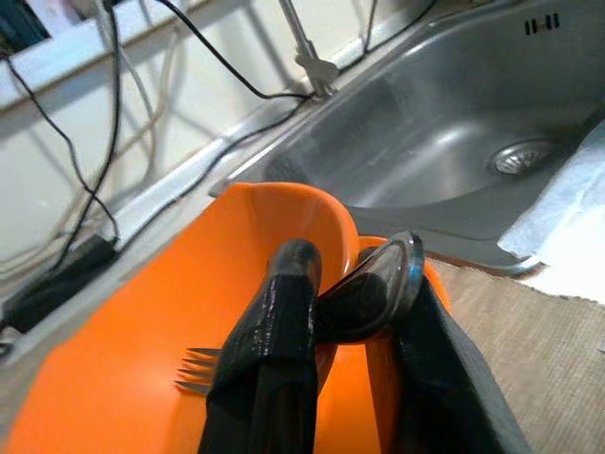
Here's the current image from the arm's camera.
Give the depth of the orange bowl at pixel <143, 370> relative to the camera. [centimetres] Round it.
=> 23 centimetres
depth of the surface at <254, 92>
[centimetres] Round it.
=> 60 centimetres
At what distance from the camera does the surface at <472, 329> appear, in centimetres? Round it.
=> 17 centimetres
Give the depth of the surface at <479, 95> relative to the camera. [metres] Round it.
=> 0.66 metres
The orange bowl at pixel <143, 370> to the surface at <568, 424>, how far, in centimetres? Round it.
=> 21 centimetres
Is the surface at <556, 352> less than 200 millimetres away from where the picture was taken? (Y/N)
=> Y
